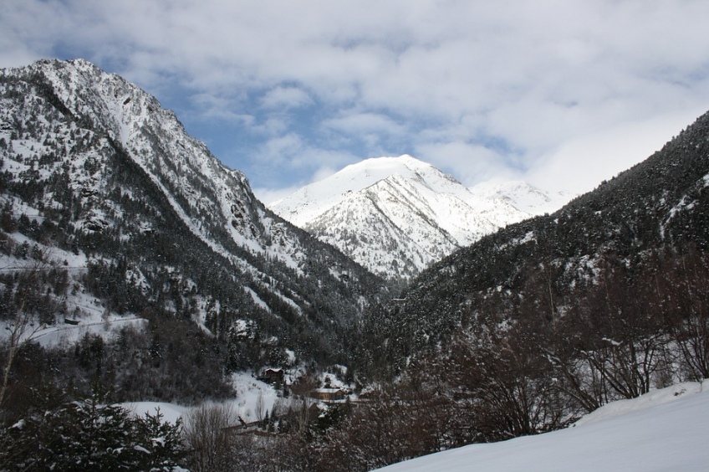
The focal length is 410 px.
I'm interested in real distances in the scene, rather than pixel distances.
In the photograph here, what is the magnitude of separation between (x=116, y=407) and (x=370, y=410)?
48.1ft

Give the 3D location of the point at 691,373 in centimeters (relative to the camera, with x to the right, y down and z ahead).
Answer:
(1578, 645, 1934)

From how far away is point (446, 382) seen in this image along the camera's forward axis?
20.0 m

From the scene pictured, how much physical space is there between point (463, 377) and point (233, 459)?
94.1ft

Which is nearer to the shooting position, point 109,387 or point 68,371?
point 109,387

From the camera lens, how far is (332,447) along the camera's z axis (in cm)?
2700

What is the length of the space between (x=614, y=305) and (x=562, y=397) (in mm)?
5146

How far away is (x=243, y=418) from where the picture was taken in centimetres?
7750

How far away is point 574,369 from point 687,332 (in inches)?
187

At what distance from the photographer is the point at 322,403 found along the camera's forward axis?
7550 centimetres

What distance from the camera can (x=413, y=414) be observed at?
20.3m

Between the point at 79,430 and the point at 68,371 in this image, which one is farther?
the point at 68,371

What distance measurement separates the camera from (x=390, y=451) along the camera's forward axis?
888 inches

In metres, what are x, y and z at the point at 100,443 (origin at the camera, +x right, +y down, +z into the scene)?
(-13.49, 11.05, 21.94)

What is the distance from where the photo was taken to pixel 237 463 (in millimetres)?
37688

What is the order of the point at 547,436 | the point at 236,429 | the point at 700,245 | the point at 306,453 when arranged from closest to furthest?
the point at 547,436
the point at 306,453
the point at 236,429
the point at 700,245

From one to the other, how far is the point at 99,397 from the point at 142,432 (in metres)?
5.53

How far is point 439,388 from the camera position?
19453 millimetres

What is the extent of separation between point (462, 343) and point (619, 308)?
25.6ft

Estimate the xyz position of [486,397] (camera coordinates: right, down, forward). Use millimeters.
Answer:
(5885, 7192, 18438)

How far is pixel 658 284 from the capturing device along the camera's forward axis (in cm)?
2056

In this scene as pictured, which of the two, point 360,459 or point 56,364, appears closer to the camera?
point 360,459

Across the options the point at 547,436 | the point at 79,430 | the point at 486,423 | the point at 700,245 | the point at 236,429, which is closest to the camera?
the point at 547,436
